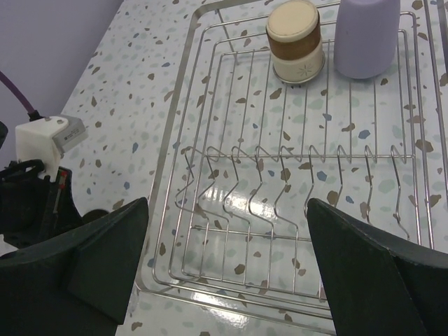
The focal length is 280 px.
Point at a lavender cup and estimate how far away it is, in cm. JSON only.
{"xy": [367, 24], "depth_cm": 30.2}
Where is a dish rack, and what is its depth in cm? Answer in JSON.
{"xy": [255, 145], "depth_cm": 42.6}
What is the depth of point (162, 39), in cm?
58.8
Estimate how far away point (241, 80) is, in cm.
47.7
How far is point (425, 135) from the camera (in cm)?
34.7
